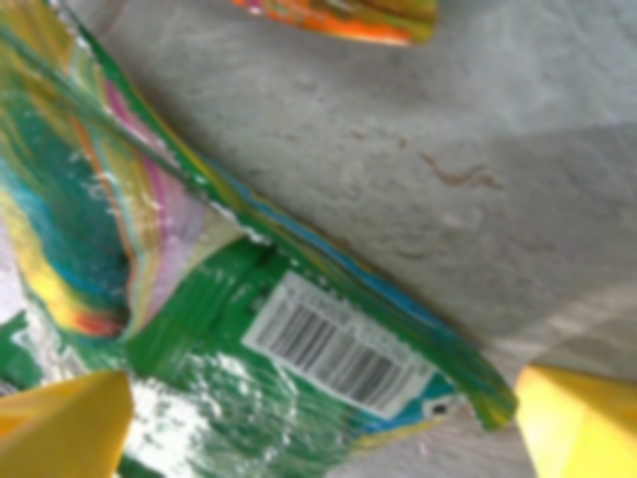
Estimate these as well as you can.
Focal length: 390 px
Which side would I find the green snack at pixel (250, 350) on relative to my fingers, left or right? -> Left.
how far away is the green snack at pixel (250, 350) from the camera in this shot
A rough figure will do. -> 8 cm.
